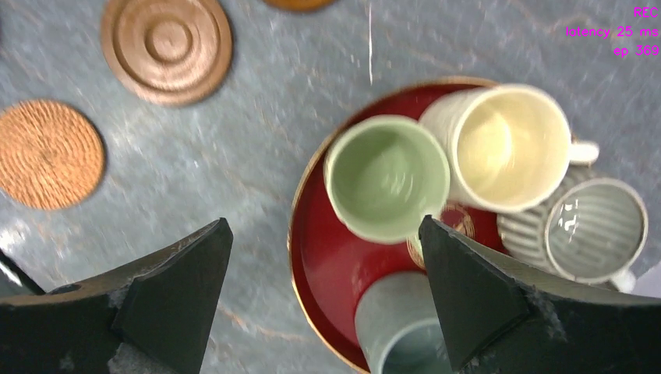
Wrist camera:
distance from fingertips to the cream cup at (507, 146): 0.248 m
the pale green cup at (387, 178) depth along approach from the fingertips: 0.129 m
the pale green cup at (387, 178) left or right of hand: right
